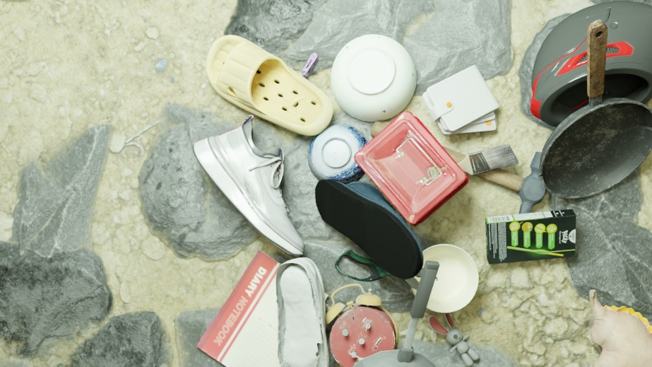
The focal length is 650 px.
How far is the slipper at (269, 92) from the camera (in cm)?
112.5
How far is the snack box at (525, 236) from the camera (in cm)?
110.9
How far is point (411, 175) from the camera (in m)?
1.025
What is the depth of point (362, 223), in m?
1.031
